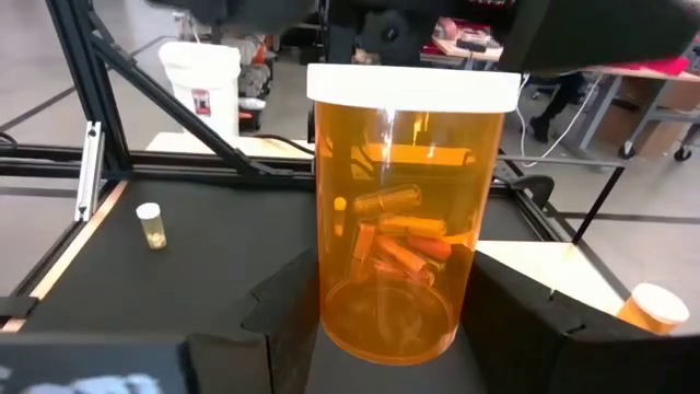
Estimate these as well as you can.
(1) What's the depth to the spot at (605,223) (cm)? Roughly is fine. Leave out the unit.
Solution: 221
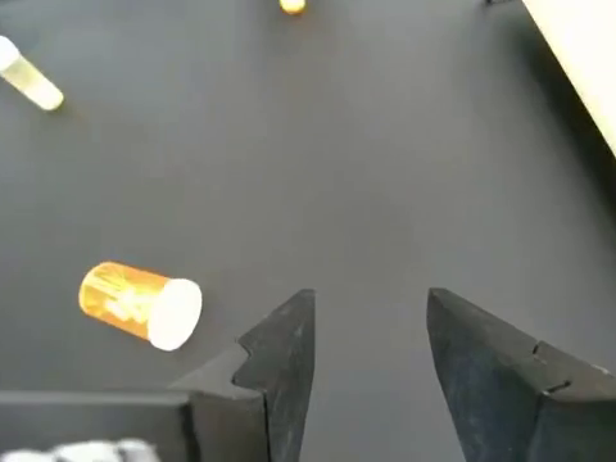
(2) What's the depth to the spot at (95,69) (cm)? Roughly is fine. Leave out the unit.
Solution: 40
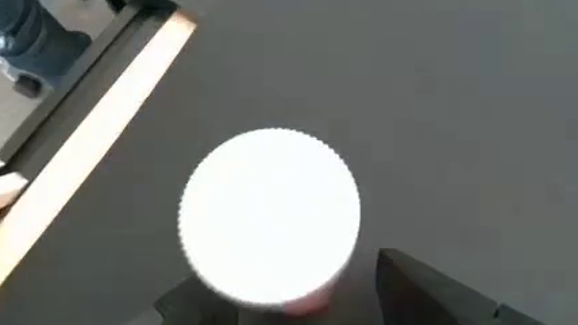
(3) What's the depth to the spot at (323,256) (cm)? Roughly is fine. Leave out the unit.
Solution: 6
